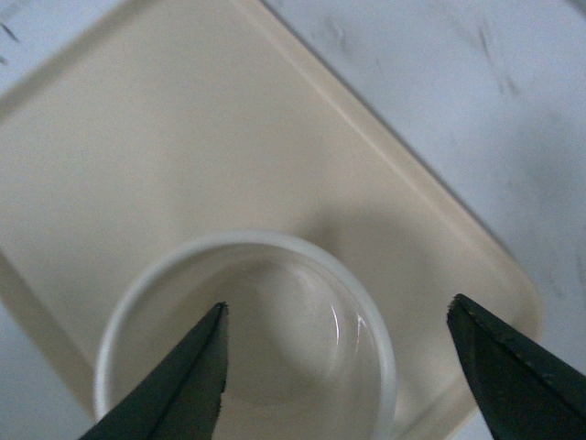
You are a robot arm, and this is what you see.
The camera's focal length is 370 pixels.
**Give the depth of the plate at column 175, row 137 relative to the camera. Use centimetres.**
The plate at column 175, row 137 has a depth from the camera of 22.6 cm.

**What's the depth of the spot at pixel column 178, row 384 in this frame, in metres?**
Seen from the camera, the spot at pixel column 178, row 384 lies at a depth of 0.073 m.

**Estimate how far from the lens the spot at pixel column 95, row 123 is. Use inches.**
Relative to the camera, the spot at pixel column 95, row 123 sits at a depth of 9.0 in.

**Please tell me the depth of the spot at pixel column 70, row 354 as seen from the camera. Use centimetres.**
The depth of the spot at pixel column 70, row 354 is 20.3 cm.

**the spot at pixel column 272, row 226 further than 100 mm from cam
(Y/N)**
Y.

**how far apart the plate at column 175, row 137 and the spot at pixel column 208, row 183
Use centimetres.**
The distance of the plate at column 175, row 137 from the spot at pixel column 208, row 183 is about 3.7 cm.

